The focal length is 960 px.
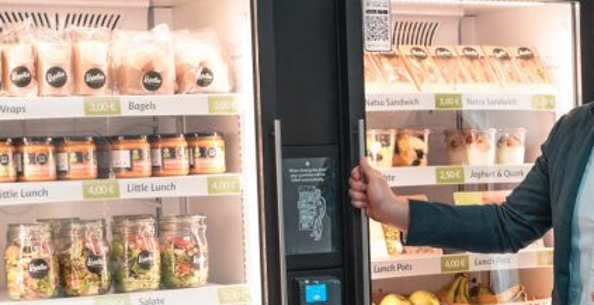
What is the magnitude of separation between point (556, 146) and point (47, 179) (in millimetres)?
1321

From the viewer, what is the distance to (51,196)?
2.49 meters

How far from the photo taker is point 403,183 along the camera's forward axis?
2821 millimetres

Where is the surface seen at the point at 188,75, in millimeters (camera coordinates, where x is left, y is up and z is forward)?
(298, 214, 2692)

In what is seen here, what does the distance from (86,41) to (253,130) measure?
0.50 metres

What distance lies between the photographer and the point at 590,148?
2301mm

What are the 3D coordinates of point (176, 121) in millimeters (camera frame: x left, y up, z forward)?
(349, 90, 2824)

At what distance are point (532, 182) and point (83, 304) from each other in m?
1.22

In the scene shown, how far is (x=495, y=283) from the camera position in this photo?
3.12 m

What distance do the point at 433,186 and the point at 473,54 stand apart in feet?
1.48

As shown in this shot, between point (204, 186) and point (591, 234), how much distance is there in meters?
1.03

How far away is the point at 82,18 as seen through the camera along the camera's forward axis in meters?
2.78

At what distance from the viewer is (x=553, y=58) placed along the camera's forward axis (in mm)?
3050

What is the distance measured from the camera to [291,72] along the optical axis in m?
2.66

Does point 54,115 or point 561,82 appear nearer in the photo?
point 54,115

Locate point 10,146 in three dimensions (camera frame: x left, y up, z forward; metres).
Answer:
(0.72, 0.01, 2.51)

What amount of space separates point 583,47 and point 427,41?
1.72ft

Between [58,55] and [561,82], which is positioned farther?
[561,82]

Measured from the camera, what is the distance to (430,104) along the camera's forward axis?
2.84m

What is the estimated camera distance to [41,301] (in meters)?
2.49
